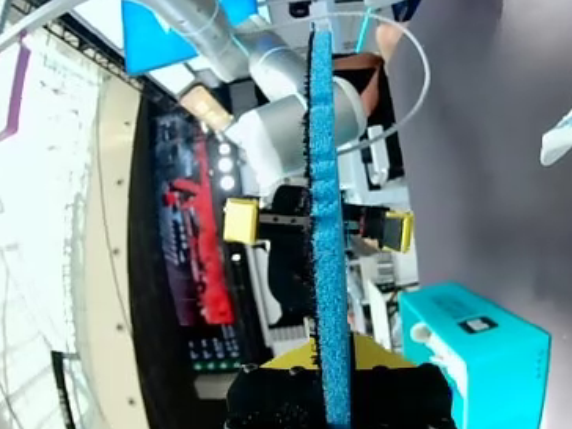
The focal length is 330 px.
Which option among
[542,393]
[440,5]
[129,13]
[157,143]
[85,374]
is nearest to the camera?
[542,393]

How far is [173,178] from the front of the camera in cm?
634.5

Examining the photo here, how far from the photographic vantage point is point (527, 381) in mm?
328

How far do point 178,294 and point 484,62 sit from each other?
6802 millimetres

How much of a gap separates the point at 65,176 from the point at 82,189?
415mm

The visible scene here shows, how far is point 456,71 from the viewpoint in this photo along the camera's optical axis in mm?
511

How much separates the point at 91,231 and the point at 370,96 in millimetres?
5107

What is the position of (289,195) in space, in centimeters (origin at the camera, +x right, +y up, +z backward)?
(0.3, 1.6, -29.0)

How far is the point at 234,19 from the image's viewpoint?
124.8cm

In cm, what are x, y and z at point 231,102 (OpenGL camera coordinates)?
(-107.0, 207.3, -598.2)

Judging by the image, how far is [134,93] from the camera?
19.198 feet

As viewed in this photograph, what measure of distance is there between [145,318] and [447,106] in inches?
244.20

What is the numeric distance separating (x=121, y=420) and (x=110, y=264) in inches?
108.19

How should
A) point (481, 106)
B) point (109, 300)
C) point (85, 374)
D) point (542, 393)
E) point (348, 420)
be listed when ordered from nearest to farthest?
point (348, 420), point (542, 393), point (481, 106), point (85, 374), point (109, 300)

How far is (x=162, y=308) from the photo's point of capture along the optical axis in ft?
19.85

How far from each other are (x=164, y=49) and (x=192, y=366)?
6.68 m

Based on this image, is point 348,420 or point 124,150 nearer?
point 348,420

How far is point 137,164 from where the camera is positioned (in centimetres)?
595.2

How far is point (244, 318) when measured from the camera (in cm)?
650.2

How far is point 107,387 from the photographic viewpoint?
451.6 cm

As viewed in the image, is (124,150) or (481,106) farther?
(124,150)

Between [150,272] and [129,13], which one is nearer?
[129,13]

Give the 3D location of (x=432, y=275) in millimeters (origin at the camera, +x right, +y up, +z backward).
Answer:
(392, -170, -827)
